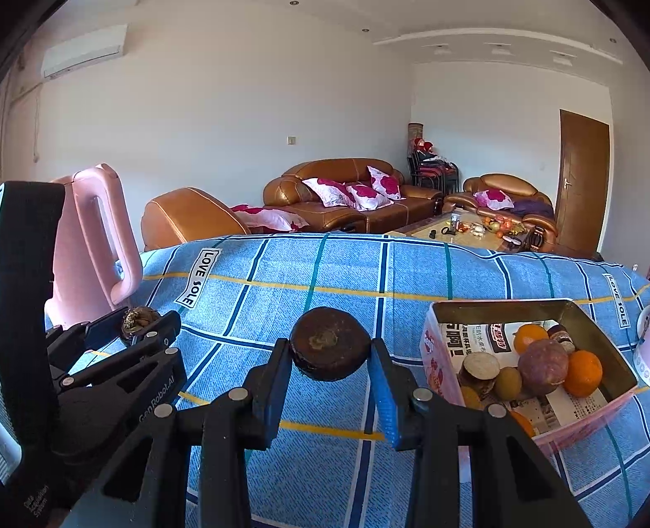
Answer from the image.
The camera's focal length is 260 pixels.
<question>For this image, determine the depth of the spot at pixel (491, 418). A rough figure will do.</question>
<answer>2 inches</answer>
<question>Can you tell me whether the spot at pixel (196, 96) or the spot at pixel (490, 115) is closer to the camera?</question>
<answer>the spot at pixel (196, 96)</answer>
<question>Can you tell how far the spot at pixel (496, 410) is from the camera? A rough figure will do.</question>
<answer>2 inches</answer>
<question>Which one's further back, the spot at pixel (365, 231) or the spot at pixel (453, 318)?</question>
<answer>the spot at pixel (365, 231)</answer>
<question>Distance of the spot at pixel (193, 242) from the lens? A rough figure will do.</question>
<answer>15 inches</answer>
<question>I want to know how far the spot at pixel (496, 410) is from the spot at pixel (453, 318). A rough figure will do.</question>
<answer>7 inches</answer>
